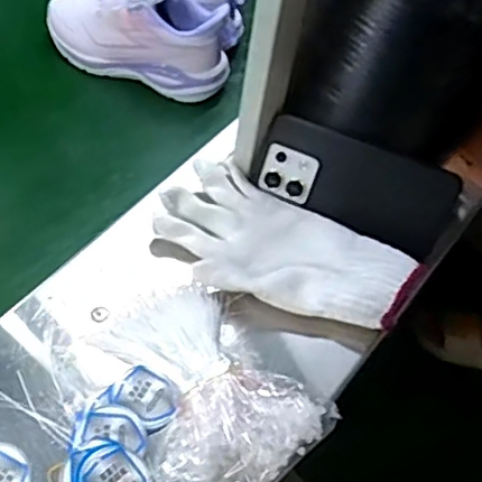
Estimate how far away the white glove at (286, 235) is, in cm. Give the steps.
Edges: (160, 191), (390, 311)
True size ≈ 21.5 cm
Size in pixels = √((390 - 160)² + (311 - 191)²) = 259 px
Focal length ≈ 650 px
Depth = focal length × true size / size in pixels = 650 × 21.5 / 259 = 54.0 cm
